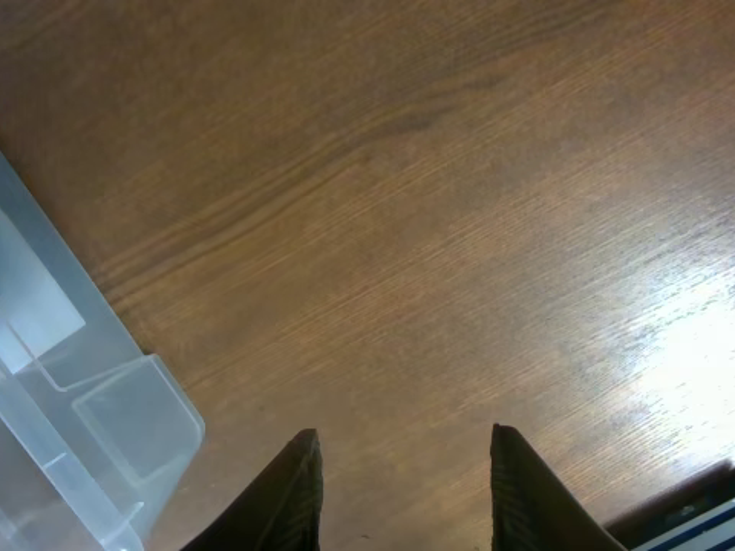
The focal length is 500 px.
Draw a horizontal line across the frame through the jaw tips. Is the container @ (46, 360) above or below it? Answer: above
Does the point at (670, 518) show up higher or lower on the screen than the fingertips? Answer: lower
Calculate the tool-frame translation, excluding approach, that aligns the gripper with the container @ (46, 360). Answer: left: 243 mm, down: 126 mm
